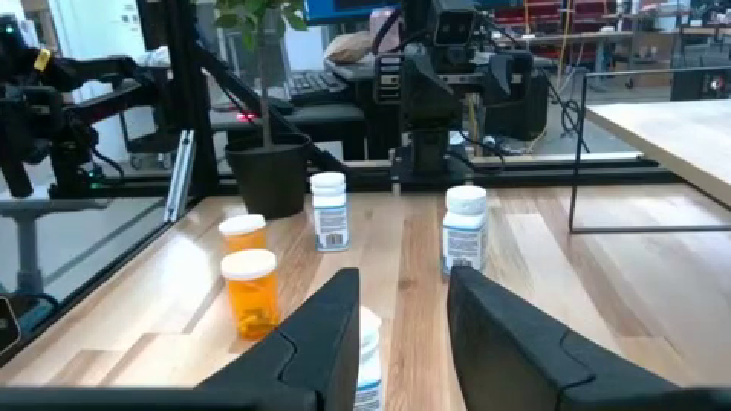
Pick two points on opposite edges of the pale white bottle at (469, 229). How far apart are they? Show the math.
Physical span ≈ 4.0 cm
Endpoints: (444, 228), (485, 230)
Span in pixels = √((485 - 444)² + (230 - 228)²) = 41 px
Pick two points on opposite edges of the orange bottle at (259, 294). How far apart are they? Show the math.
Physical span ≈ 3.9 cm
Endpoints: (230, 296), (277, 293)
Span in pixels = √((277 - 230)² + (296 - 293)²) = 47 px
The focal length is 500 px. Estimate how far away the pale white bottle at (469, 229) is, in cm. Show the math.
Depth = focal length × physical span / span in pixels = 500 × 4.0 / 41 = 48.8 cm
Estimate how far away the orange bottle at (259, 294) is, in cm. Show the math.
Depth = focal length × physical span / span in pixels = 500 × 3.9 / 47 = 41.5 cm
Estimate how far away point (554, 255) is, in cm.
52.1
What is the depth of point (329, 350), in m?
0.068
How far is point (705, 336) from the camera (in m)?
0.379
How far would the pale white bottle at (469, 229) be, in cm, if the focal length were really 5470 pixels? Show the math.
Depth = focal length × physical span / span in pixels = 5470 × 4.0 / 41 = 533.7 cm
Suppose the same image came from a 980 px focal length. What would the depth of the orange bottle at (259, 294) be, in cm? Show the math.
Depth = focal length × physical span / span in pixels = 980 × 3.9 / 47 = 81.3 cm
